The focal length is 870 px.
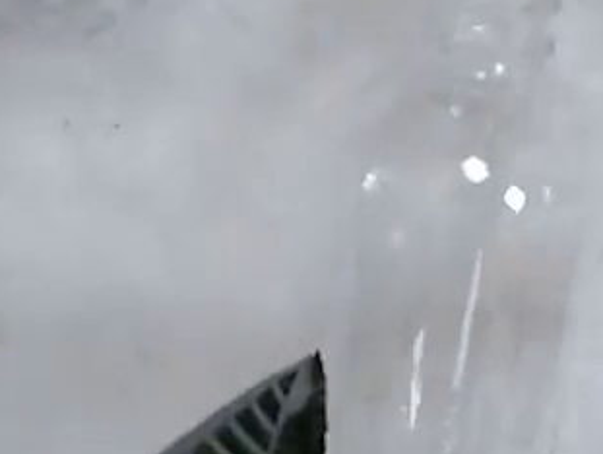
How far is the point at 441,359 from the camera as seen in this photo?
167 millimetres

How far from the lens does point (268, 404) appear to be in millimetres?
120

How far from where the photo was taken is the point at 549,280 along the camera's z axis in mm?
158

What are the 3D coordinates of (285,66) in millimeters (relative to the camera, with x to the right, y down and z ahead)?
(-2, -27, 147)

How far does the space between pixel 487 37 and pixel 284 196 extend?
45 mm

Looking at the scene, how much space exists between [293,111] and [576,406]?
0.080 meters

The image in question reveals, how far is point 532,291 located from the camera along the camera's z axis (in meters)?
0.159

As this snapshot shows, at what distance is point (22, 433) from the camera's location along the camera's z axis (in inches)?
7.18

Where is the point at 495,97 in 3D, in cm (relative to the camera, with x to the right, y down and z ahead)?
(3.3, -2.2, 14.5)

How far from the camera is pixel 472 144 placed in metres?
0.149

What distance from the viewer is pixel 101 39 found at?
14.9cm

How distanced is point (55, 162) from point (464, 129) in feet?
0.233

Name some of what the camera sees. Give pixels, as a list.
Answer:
- clear open-necked bottle [458,348]

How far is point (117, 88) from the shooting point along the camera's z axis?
152mm

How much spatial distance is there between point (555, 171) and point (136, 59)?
0.240 ft
